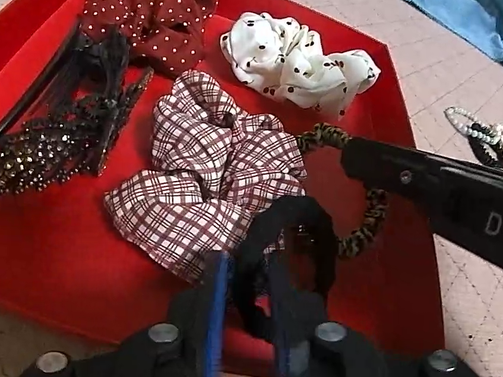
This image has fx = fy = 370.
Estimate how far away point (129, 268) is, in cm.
13.1
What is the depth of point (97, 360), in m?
0.069
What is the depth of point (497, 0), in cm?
44.1
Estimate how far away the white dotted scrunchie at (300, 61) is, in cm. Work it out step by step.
Actual size ≈ 8.3 cm
Edges: (225, 32), (360, 94)
Apparent size = √((360 − 225)² + (94 − 32)²) = 149 px
Distance = focal length × actual size ÷ apparent size = 370 × 8.3 ÷ 149 = 20.6 cm
